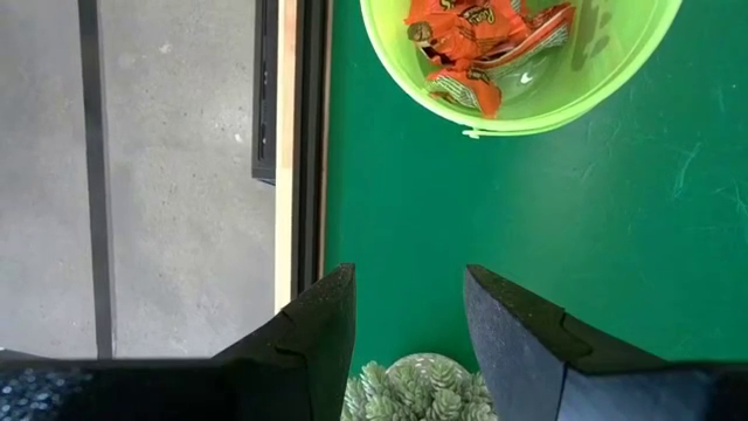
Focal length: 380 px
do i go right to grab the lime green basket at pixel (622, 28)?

yes

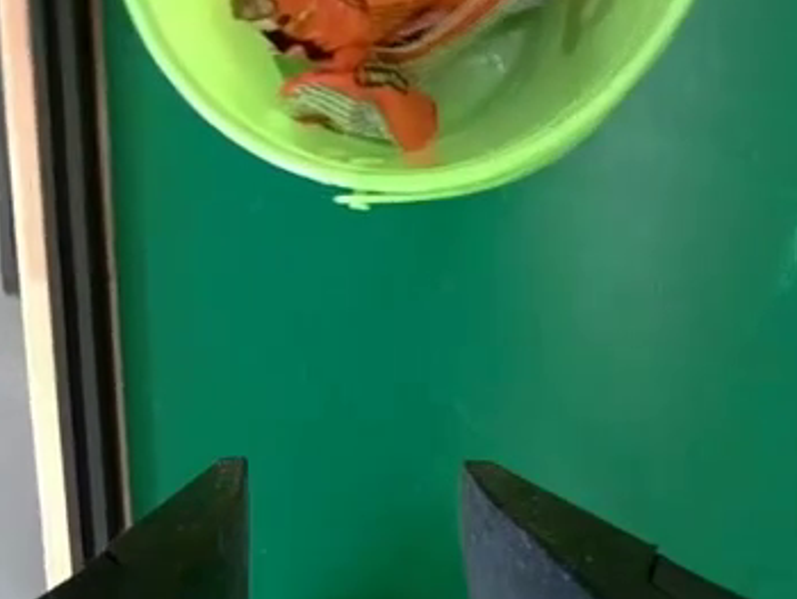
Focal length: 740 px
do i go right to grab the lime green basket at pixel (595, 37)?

yes

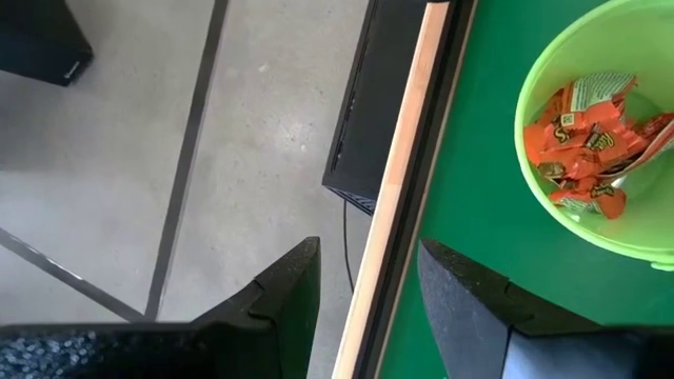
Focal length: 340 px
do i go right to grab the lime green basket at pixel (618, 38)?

yes

